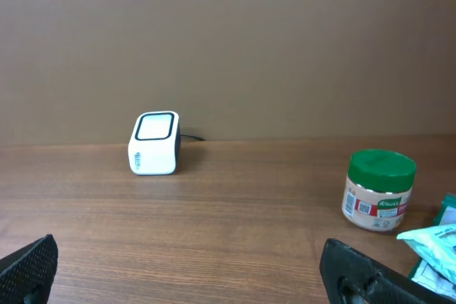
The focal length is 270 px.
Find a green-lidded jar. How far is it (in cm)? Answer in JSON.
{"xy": [378, 190], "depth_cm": 30.7}
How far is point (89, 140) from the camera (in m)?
0.700
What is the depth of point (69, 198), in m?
0.482
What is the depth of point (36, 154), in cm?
67.9
